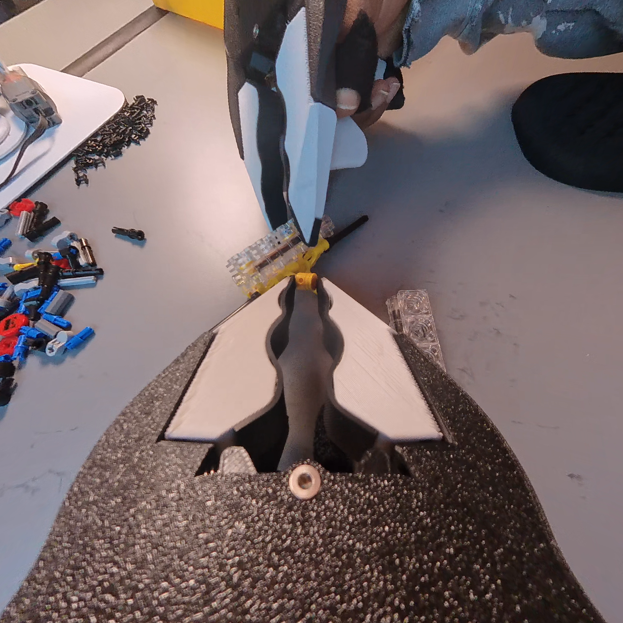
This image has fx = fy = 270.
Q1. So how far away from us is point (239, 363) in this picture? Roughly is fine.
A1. approx. 8 centimeters

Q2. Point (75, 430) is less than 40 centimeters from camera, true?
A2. yes

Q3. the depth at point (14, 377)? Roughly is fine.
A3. approx. 16 centimeters

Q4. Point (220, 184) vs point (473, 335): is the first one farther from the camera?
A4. yes

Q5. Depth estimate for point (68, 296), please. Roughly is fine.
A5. approx. 18 centimeters

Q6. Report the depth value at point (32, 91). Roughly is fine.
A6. approx. 23 centimeters

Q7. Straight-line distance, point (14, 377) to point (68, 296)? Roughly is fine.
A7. approx. 5 centimeters

